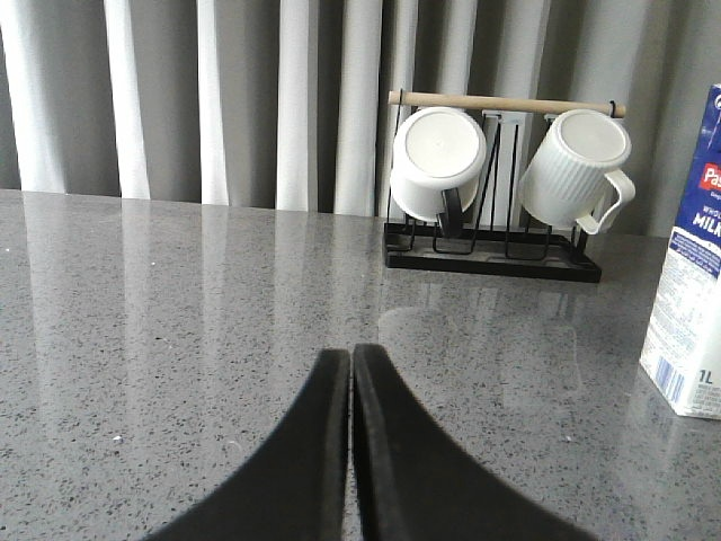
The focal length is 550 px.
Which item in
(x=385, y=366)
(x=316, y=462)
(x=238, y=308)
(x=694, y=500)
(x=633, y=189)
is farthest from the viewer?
(x=633, y=189)

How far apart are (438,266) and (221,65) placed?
1.286ft

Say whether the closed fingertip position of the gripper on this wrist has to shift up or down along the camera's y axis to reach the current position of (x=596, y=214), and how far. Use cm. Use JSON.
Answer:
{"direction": "up", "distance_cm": 6.9}

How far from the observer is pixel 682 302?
36.4 cm

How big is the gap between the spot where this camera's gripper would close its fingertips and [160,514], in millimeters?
187

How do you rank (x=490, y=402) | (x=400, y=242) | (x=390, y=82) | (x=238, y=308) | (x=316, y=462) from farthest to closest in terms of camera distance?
(x=390, y=82) → (x=400, y=242) → (x=238, y=308) → (x=490, y=402) → (x=316, y=462)

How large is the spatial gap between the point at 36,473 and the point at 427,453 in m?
0.27

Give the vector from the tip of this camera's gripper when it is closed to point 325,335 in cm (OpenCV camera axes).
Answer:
(-2.7, 3.4, 31.0)

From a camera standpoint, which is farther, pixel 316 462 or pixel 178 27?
pixel 178 27

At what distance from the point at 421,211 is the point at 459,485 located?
494mm

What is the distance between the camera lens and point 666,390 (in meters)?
0.37

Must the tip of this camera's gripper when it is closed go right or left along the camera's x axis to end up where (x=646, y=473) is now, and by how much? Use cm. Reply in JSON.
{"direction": "right", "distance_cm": 15.1}

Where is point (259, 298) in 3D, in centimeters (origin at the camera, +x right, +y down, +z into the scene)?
(-8.8, 4.4, 48.6)

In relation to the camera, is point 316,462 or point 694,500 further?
point 694,500

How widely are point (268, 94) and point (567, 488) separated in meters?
0.64

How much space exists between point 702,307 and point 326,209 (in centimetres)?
54.0

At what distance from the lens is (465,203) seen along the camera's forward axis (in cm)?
55.0

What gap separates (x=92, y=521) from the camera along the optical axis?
0.25 metres

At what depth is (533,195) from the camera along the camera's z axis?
0.57 metres

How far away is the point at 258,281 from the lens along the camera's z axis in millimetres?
522

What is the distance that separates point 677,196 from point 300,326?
22.91 inches

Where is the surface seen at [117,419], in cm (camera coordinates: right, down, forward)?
(-13.7, 9.7, 31.7)

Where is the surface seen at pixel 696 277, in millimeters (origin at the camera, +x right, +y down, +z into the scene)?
(210, 19, 350)

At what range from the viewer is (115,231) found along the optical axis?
0.64 metres

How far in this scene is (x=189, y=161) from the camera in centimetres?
80.6

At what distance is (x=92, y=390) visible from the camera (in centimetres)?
34.3

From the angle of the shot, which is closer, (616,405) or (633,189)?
(616,405)
